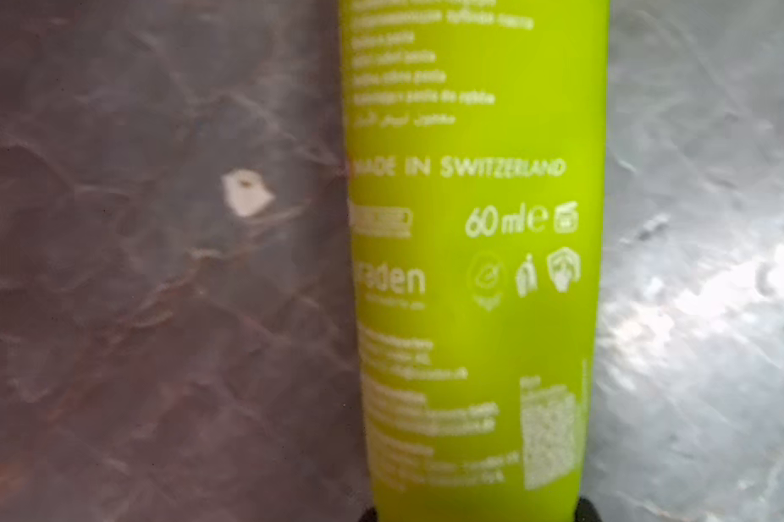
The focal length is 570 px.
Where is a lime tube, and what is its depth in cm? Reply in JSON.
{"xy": [472, 145], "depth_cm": 6.9}
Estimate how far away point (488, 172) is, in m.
0.069
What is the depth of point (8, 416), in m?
0.097
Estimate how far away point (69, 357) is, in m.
0.095
